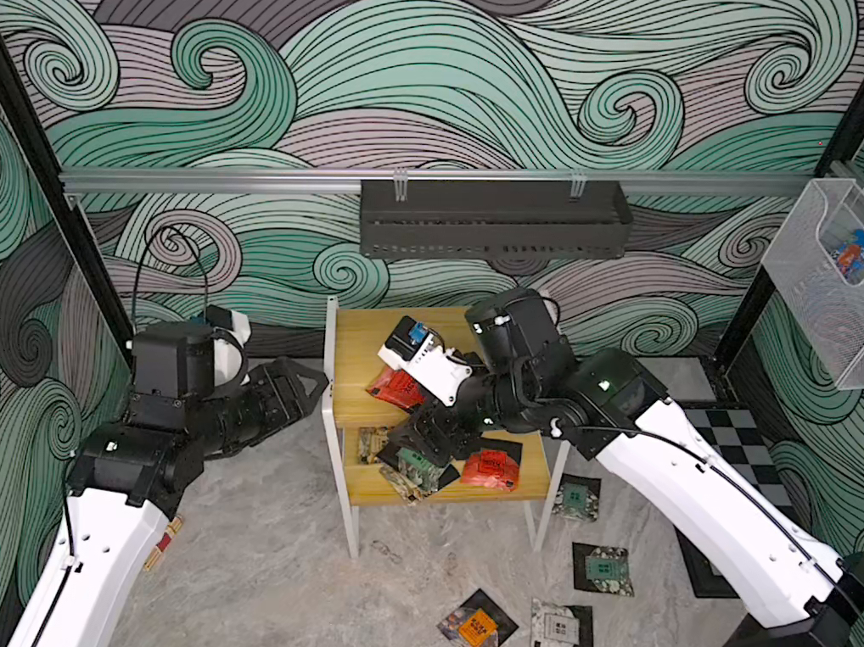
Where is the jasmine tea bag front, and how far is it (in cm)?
(577, 497), 102.2 cm
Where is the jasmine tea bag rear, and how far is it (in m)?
(596, 567), 0.947 m
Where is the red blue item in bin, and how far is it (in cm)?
(863, 252), 84.3 cm
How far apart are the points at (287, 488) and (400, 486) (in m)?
0.28
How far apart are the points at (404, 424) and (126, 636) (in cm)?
56.2
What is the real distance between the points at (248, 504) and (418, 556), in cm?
29.8
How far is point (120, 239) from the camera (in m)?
1.08
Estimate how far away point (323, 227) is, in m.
1.07
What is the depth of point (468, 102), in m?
0.90
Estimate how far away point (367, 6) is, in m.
0.81
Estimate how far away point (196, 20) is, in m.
0.82
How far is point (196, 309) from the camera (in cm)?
118.3
